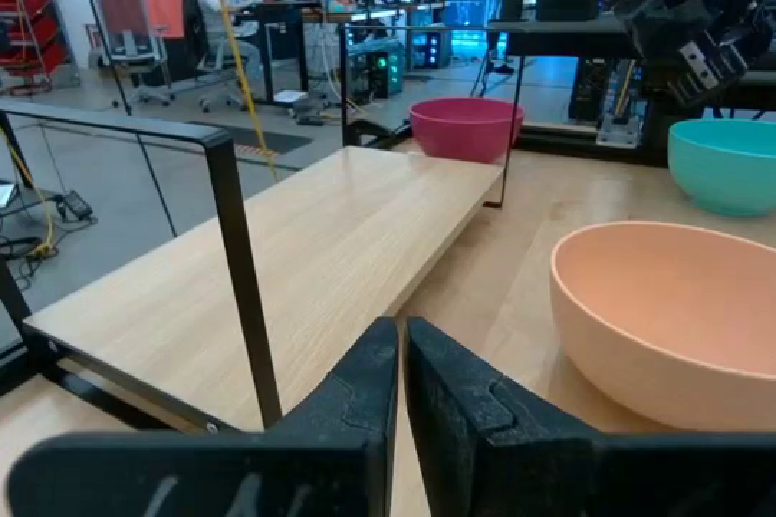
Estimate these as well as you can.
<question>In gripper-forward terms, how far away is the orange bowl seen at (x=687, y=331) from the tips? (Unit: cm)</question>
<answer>That'd be 17.5 cm.</answer>
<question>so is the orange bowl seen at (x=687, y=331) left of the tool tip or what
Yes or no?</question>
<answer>no</answer>
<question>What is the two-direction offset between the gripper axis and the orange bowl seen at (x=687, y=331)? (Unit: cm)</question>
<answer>It's 20.6 cm right and 9.1 cm down in the gripper's frame.</answer>
